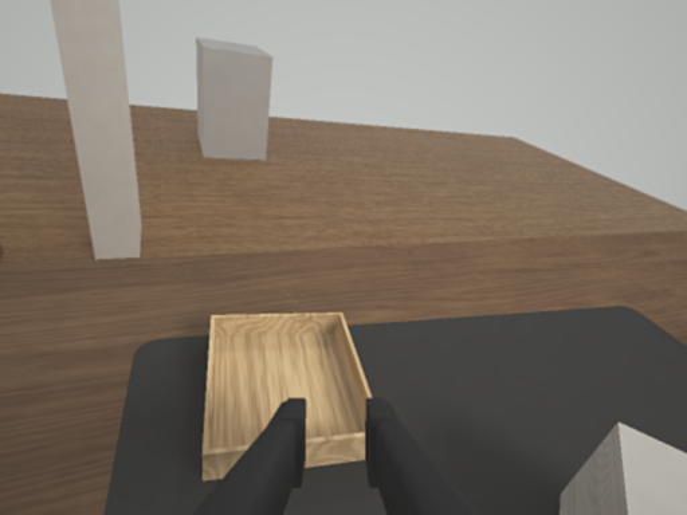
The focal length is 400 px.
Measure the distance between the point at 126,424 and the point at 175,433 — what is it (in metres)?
0.026

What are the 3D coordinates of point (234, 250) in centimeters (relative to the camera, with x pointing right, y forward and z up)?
(-53.1, 193.8, 3.6)

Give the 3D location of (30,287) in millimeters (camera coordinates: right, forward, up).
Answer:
(-222, 282, -21)

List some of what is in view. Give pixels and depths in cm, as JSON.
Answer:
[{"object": "tray", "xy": [277, 373], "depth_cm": 24.8}]

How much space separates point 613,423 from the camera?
26.4 centimetres

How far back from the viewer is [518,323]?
0.343 m

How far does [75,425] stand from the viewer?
20.3 centimetres

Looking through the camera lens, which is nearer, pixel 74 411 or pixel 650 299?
pixel 74 411

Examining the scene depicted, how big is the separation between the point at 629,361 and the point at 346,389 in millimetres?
243

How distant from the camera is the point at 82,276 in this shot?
302 millimetres

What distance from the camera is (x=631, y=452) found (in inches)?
6.69

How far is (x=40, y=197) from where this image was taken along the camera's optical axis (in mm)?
2058

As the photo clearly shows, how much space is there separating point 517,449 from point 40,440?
253 mm

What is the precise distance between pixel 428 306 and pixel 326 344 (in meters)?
0.109

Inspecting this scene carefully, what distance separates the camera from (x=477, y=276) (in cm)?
40.2

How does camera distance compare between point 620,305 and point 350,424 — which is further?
point 620,305

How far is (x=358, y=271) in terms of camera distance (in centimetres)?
37.4
